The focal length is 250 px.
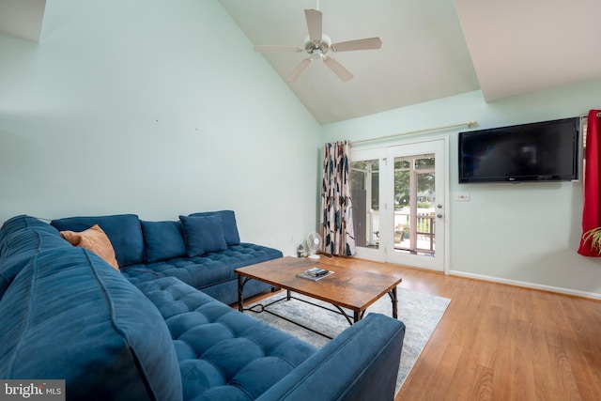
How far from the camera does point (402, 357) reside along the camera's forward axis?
1749 millimetres

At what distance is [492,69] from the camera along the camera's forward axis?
2.58m

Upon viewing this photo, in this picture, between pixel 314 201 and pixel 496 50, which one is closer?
pixel 496 50

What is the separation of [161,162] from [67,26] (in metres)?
1.40

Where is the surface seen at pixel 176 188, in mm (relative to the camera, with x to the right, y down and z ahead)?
(-1490, -146, 2982)

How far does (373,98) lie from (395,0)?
1.40m

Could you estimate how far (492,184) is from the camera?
3285 mm

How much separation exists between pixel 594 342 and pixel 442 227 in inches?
73.1

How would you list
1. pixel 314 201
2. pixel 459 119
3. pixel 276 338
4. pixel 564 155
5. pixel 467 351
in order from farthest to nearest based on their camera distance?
pixel 314 201 > pixel 459 119 > pixel 564 155 > pixel 467 351 > pixel 276 338

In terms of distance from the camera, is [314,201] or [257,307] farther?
[314,201]

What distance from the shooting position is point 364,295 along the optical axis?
1.62m

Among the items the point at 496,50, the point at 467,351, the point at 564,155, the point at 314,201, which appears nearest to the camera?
the point at 467,351

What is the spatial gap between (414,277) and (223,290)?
8.39 ft

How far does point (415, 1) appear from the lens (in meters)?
2.66

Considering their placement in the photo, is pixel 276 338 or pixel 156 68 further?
pixel 156 68

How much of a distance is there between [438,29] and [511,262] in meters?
2.96

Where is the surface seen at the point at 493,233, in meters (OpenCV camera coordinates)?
(2.54, 0.43, 3.28)

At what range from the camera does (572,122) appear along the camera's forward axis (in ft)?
8.96

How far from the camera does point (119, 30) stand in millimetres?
2572

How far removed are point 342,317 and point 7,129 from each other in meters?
3.23

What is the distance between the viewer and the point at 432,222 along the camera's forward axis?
3756mm

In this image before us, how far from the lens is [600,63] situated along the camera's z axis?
242 centimetres

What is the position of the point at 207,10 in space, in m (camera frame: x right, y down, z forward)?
(-1.22, -2.48, 3.26)
